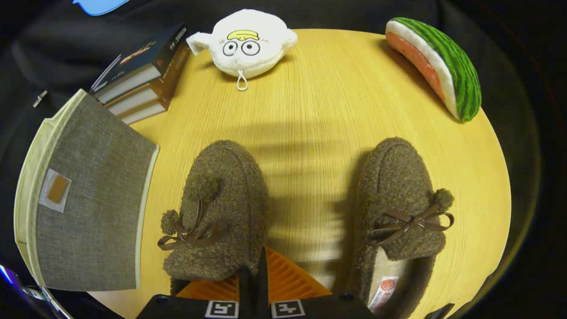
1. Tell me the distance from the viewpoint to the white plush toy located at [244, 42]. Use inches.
10.1 in
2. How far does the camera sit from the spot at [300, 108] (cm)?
28.5 cm
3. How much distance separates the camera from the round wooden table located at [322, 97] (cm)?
29.3 cm
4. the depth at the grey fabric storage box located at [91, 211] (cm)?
12.8 cm
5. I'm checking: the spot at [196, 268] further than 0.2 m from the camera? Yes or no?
no
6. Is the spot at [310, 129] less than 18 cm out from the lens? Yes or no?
no
